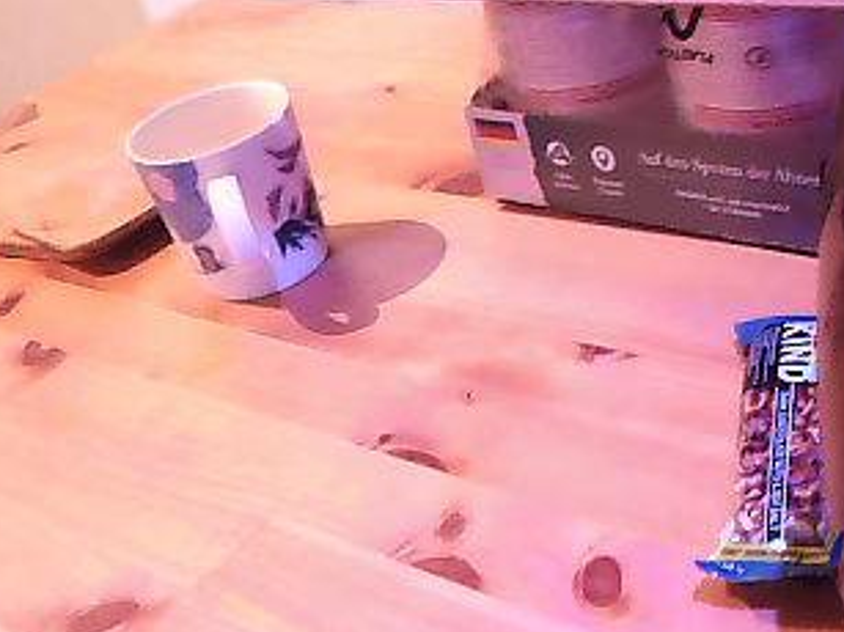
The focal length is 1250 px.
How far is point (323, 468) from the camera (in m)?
0.520
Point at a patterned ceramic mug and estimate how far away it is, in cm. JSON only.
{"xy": [224, 168], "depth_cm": 58.6}
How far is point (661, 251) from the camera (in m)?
0.593
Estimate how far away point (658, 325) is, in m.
0.547
